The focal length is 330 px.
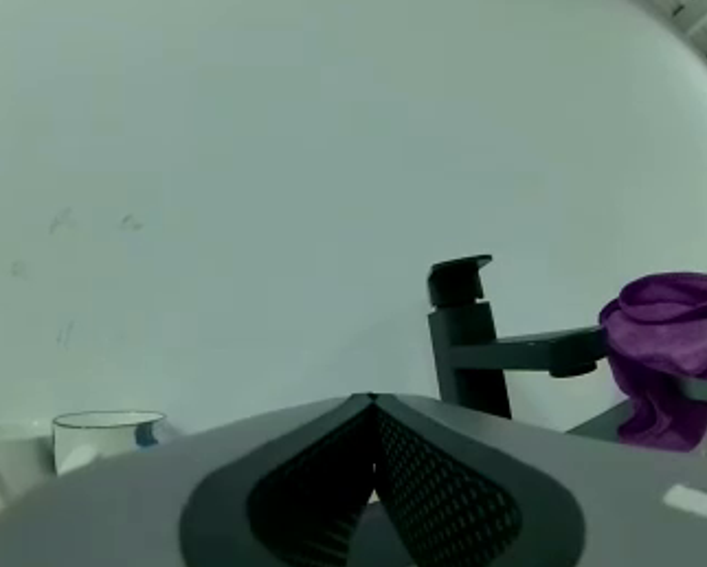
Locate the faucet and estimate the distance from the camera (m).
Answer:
(464,332), 0.242 m

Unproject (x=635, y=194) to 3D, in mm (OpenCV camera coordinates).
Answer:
(549, -158, 502)

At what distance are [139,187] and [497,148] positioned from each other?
1.436 feet

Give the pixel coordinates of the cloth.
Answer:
(694, 337)

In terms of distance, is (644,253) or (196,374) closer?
(196,374)

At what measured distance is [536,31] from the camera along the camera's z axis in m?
0.564

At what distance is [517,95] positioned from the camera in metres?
0.463

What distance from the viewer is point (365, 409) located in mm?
110

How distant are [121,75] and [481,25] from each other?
0.621 metres

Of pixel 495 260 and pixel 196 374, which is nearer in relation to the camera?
pixel 196 374

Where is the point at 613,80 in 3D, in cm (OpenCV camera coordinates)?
(69.3, -52.3, 62.7)

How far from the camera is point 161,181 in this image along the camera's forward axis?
0.924ft

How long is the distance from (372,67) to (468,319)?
0.354 m

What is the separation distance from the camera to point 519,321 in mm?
349

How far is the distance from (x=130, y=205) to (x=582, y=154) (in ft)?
2.171

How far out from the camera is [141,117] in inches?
11.33

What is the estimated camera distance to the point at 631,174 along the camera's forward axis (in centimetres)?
51.8

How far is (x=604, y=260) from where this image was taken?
42.3cm

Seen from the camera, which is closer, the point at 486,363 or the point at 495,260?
the point at 486,363
